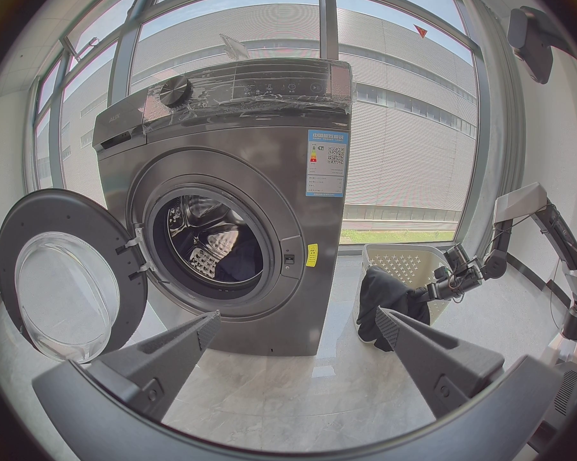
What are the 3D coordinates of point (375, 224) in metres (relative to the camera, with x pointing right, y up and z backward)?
(0.650, 0.044, -1.148)

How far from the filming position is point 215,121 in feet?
0.747

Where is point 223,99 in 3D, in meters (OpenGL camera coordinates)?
(-0.103, 0.203, -0.208)

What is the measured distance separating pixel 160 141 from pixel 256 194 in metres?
0.213

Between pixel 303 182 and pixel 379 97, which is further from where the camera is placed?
pixel 379 97

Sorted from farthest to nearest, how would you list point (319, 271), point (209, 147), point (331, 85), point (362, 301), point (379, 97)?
point (379, 97), point (362, 301), point (319, 271), point (209, 147), point (331, 85)

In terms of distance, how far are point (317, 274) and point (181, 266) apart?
0.388m

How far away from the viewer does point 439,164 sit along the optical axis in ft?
3.049

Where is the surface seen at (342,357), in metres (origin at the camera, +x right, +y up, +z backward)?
(0.202, -0.489, -0.524)

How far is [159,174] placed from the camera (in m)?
0.277

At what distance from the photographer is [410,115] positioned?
80.6cm

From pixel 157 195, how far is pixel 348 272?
3.344 ft

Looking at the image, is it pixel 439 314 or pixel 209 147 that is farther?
pixel 439 314

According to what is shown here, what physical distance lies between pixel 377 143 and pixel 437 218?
888mm

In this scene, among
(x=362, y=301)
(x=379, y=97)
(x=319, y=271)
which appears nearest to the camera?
(x=319, y=271)

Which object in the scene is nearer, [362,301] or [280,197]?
[280,197]

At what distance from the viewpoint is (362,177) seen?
0.991m

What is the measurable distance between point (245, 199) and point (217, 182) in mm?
60

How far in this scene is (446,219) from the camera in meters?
1.135

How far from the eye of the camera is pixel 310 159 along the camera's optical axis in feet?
0.831

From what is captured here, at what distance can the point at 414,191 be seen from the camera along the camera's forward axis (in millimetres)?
1019

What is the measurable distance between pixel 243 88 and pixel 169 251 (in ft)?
1.425

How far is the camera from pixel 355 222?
1.136 metres
